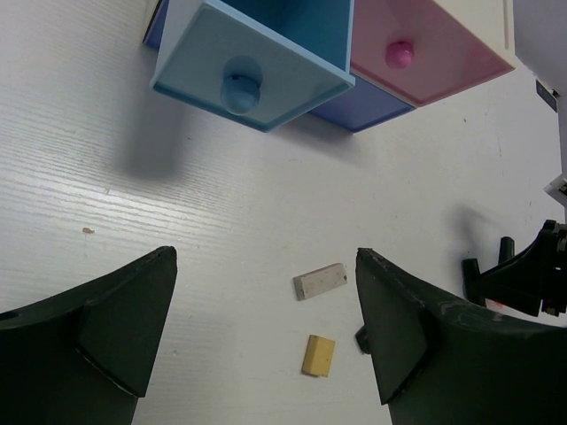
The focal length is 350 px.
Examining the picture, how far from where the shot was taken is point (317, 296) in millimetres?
328

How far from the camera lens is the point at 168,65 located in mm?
159

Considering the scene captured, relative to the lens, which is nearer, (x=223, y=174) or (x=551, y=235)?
(x=223, y=174)

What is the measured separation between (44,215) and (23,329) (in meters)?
0.185

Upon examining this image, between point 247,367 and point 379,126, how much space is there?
0.300 m

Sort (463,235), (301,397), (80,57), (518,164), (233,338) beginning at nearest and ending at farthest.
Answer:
1. (80,57)
2. (233,338)
3. (301,397)
4. (463,235)
5. (518,164)

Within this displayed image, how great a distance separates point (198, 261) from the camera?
10.58 inches

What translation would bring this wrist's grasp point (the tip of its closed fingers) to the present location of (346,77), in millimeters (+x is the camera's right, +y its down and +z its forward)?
(37, -78, 5)

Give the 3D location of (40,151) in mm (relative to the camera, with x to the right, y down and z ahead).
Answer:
(-151, -41, 219)

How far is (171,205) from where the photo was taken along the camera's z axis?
0.860ft

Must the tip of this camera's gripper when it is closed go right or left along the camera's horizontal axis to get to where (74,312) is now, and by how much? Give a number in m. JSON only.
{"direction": "left", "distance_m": 0.041}

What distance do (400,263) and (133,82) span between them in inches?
12.88

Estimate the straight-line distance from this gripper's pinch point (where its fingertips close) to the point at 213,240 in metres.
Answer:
0.136

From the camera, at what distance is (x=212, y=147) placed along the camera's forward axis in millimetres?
286

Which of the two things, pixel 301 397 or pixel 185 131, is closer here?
pixel 185 131

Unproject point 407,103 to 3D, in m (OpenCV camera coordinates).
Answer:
(0.116, -0.100, 0.308)

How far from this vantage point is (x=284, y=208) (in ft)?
1.048

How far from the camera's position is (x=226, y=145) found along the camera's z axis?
0.294 m

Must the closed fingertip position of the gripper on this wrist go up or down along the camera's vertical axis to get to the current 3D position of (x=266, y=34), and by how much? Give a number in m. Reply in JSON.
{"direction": "up", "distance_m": 0.086}

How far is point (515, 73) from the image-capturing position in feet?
2.172

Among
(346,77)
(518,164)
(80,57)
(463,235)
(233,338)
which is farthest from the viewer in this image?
(518,164)

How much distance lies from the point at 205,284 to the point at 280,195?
10.5 centimetres

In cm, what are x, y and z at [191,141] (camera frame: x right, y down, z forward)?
(-6.8, -6.0, 27.7)

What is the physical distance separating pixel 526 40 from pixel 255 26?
782 millimetres

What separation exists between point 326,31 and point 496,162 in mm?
513

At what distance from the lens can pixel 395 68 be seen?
0.246m

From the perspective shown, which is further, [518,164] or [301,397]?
[518,164]
